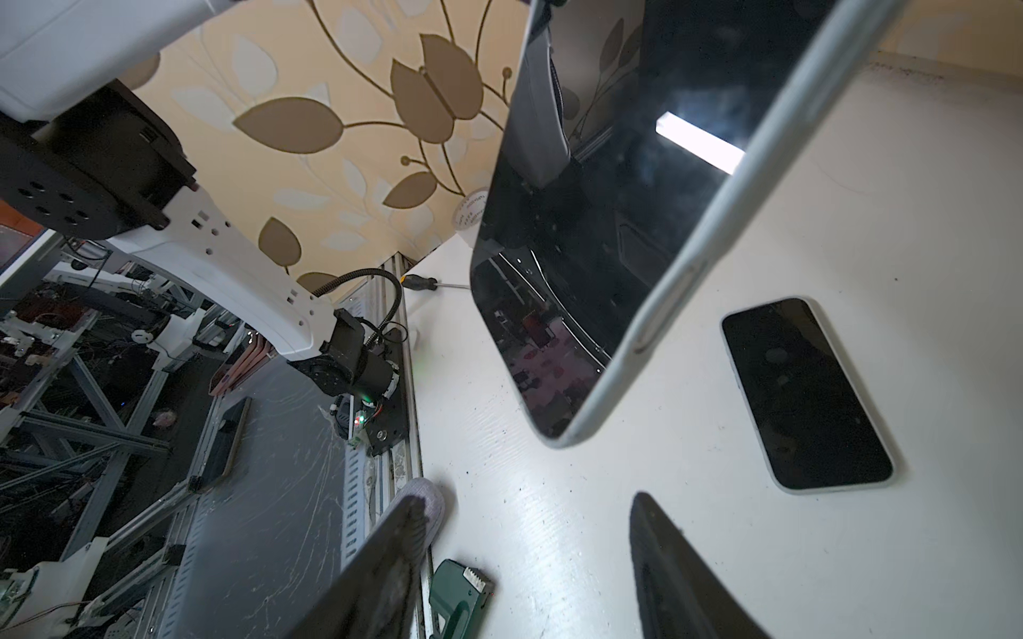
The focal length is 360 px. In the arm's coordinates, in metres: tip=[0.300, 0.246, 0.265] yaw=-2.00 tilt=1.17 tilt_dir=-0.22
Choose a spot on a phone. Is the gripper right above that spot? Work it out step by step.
Phone: at (822, 444)
Spot straight below the gripper: (671, 571)
Gap right in the image: about 0.127 m
Gap up in the image: about 0.068 m
Image right, in the arm's axes = (cos(yaw), sin(yaw)) = (cos(-2.00), sin(-2.00)) = (-0.416, -0.909)
Image up, in the arm's axes = (-sin(yaw), cos(yaw)) = (0.909, -0.416)
Move = gap right * image right + gap up * image up = 0.127 * (-0.416, -0.909) + 0.068 * (0.909, -0.416) = (0.009, -0.144) m
New position = tip + move = (0.300, 0.246) + (0.009, -0.144) = (0.309, 0.102) m
Length of the move = sqrt(0.009^2 + (-0.144)^2) = 0.144 m
Lined up (within 0.02 m)? 0.144 >= 0.02, so no
